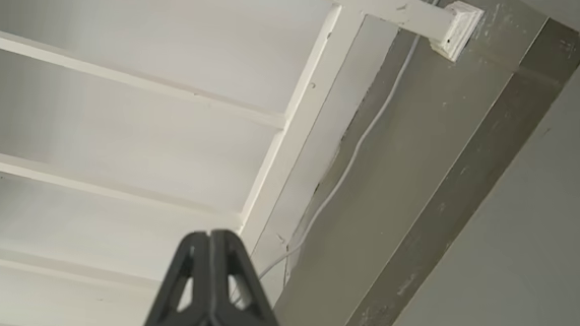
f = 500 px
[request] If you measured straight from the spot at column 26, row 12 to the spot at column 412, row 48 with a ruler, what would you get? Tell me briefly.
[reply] Just about 66.0 centimeters.
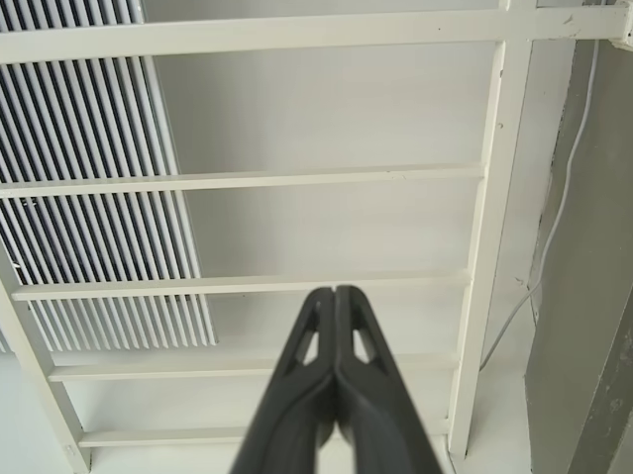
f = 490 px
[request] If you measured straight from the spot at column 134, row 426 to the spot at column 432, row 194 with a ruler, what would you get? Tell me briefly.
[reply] Just about 82.9 centimeters.
